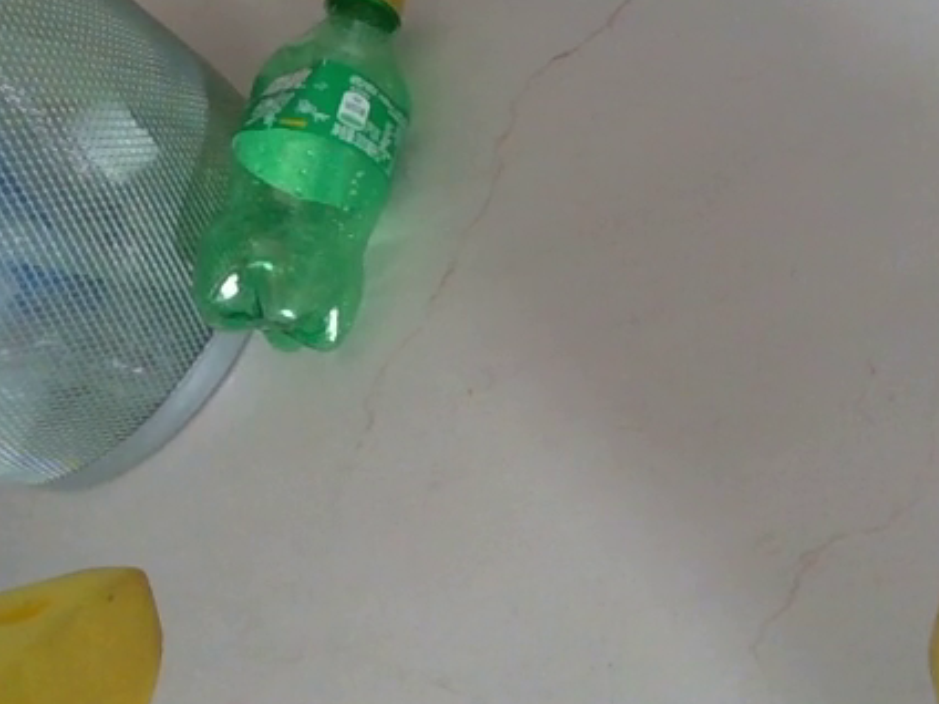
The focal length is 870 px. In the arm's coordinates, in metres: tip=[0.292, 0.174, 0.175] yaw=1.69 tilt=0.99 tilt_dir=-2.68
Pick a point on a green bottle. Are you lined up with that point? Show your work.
Green bottle: pixel (313, 184)
Spot straight below the gripper: (827, 675)
Offset right in the picture ≈ -0.149 m
Offset up in the picture ≈ 0.165 m
Picture right, in the arm's axes = (cos(yaw), sin(yaw)) = (cos(1.69), sin(1.69)) = (-0.119, 0.993)
Picture up, in the arm's axes = (-sin(yaw), cos(yaw)) = (-0.993, -0.119)
Move = offset right × picture right + offset up × picture up = -0.149 × (-0.119, 0.993) + 0.165 × (-0.993, -0.119) = (-0.146, -0.168) m
Goal = tip + move = (0.292, 0.174) + (-0.146, -0.168) = (0.146, 0.006) m
Length of the move = √((-0.146)² + (-0.168)²) = 0.223 m
Lined up (within 0.02 m)? 0.223 ≥ 0.02, so no
